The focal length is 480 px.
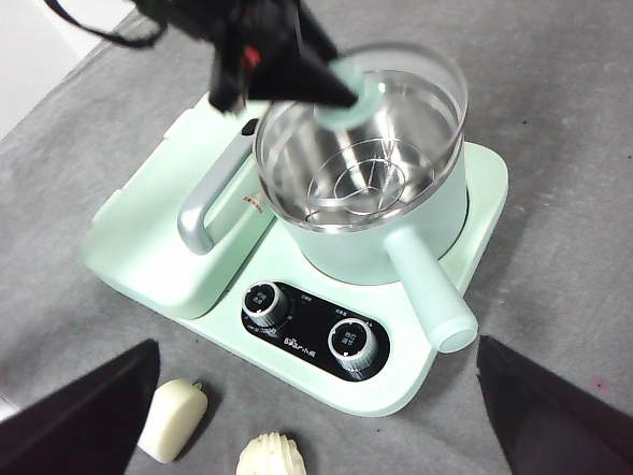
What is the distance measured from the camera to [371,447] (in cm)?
37.5

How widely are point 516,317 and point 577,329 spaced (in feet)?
0.145

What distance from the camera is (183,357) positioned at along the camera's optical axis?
0.476 m

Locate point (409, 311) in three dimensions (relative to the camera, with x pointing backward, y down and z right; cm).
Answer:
(-36.6, 5.6, 7.1)

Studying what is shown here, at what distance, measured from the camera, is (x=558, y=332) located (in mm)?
379

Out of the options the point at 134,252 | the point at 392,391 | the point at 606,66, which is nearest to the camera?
the point at 392,391

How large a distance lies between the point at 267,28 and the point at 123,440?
24.2cm

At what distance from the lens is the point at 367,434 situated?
38.1 cm

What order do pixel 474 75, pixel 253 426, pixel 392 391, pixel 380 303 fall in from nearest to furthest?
pixel 392 391 → pixel 380 303 → pixel 253 426 → pixel 474 75

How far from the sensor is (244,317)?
1.333 ft

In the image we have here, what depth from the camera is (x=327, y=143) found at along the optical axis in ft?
1.269

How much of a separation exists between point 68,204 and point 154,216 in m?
0.280

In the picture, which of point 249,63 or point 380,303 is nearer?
point 249,63

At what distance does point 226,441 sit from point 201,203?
20.3cm

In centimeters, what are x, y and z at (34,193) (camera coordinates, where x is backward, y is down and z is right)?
(-71.1, -6.4, -41.0)

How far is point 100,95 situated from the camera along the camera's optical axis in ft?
2.667

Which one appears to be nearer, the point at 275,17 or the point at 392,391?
the point at 275,17

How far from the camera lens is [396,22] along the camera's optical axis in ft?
2.204

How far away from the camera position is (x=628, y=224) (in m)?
0.409

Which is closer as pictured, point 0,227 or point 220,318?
point 220,318

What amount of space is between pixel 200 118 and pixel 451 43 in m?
0.325

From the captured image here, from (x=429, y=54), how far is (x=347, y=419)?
11.51 inches

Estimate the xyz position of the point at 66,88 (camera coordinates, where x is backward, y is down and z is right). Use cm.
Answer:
(-86.4, -26.4, -44.3)
